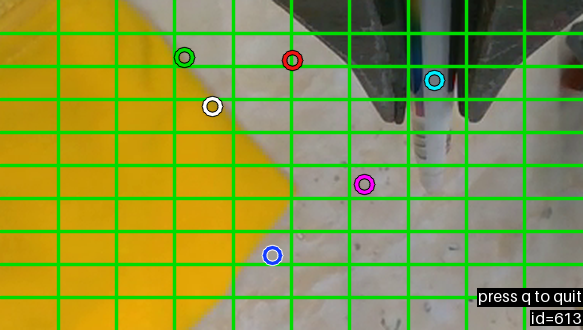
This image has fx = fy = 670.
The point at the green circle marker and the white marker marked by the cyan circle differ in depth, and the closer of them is the white marker marked by the cyan circle.
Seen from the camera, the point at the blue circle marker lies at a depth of 32.0 cm.
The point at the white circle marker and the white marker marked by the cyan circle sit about 16.5 cm from each other.
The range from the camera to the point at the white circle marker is 28.0 cm.
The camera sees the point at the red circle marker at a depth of 30.1 cm.
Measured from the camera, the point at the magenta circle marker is 32.2 cm away.
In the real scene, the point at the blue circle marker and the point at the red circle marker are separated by 9.2 cm, point to point.
